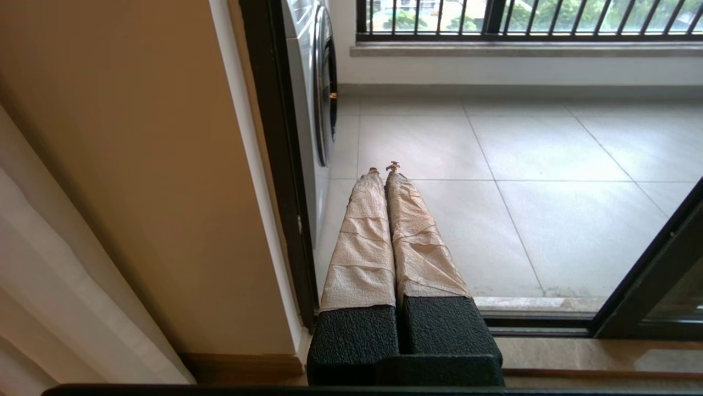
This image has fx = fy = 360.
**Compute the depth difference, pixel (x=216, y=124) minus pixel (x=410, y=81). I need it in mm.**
Depth difference is -1596 millimetres.

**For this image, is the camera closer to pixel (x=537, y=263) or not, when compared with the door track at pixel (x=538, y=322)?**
no

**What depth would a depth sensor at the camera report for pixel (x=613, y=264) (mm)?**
Around 1205 millimetres.

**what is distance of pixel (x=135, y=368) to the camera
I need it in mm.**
655 millimetres from the camera.

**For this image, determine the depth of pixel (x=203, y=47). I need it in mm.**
The depth is 413 millimetres.

